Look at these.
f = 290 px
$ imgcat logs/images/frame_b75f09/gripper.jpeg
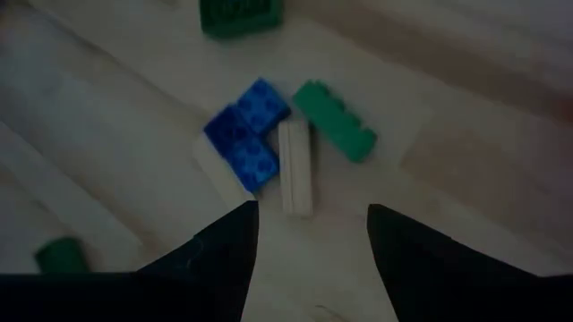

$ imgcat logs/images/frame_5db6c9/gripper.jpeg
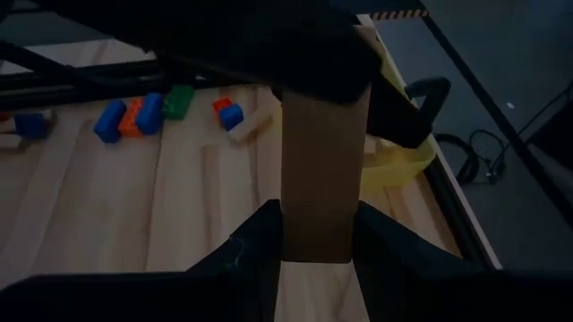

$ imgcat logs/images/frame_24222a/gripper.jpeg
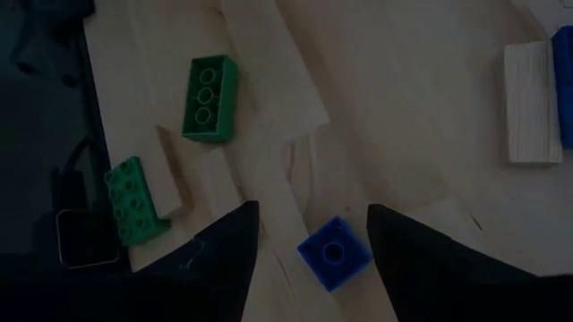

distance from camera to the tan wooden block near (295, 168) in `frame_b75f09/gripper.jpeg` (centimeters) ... 23
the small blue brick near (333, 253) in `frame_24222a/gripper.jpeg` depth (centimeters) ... 17
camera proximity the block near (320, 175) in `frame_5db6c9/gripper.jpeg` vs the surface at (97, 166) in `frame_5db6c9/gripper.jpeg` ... block near (320, 175) in `frame_5db6c9/gripper.jpeg`
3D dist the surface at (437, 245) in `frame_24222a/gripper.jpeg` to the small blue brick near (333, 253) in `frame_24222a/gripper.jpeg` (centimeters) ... 11
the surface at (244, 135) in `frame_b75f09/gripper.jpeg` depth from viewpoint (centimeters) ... 23
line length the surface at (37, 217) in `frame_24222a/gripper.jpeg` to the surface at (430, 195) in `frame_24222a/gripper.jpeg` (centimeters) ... 27
